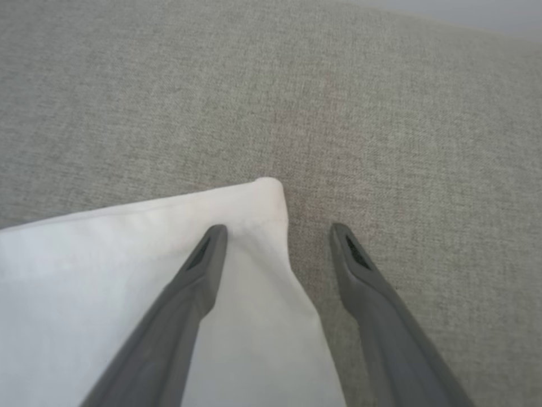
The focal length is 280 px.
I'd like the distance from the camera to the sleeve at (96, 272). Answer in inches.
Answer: Approximately 3.7in.
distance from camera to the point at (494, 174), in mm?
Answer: Roughly 105mm.
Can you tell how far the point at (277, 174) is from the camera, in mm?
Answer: 108mm or so.
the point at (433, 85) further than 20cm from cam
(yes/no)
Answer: no
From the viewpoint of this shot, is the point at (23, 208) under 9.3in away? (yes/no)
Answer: yes
